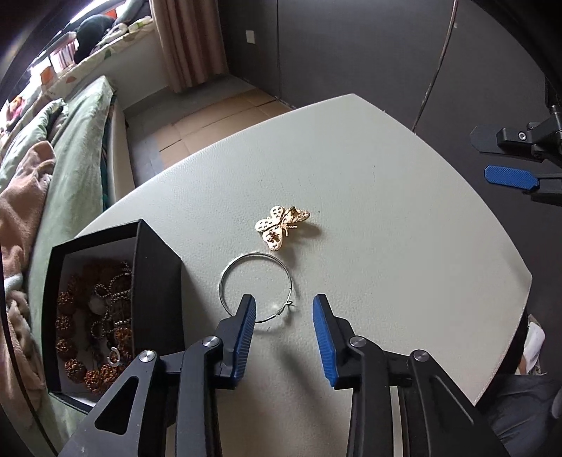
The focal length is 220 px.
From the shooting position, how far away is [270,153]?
0.199m

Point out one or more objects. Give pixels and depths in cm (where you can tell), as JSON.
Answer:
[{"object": "gold butterfly brooch", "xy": [281, 227], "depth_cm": 15.8}, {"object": "pale table", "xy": [386, 246], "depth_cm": 15.6}, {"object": "pink blanket", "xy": [32, 183]}, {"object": "black box", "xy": [155, 292], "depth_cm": 10.5}, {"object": "thin silver hoop", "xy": [255, 285]}]

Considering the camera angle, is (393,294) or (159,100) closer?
(393,294)

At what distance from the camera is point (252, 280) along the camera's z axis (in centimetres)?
14.8

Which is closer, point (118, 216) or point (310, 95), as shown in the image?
point (118, 216)

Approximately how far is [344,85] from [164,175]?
732mm

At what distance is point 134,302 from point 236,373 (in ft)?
0.194

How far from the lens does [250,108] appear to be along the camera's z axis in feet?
3.173

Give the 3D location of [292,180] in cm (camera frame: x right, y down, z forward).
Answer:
(0.8, -5.6, 18.4)

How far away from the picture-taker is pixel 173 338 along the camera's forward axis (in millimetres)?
114

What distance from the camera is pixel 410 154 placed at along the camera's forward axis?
0.197 metres

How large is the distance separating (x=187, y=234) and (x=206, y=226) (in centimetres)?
1.7

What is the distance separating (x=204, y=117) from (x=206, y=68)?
1.722 ft

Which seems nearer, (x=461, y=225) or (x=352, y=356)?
(x=352, y=356)

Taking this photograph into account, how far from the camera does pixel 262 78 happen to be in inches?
38.28

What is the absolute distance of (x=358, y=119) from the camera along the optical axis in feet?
0.731

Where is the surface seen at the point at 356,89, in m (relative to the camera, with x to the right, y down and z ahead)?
(0.253, -0.535, 0.573)

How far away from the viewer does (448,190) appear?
177 millimetres
